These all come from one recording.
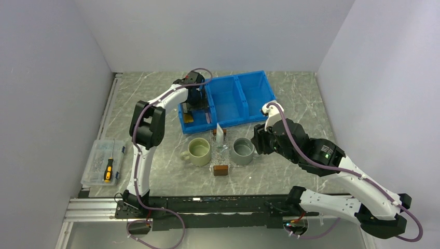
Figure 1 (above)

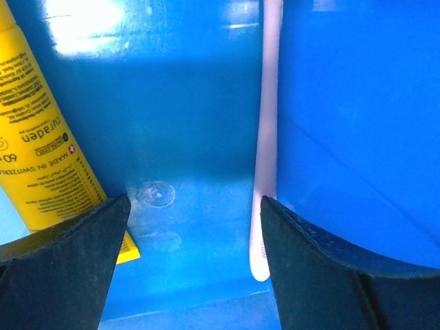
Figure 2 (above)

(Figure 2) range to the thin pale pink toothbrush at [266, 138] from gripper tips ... 4.9 centimetres
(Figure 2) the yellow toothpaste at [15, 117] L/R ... left
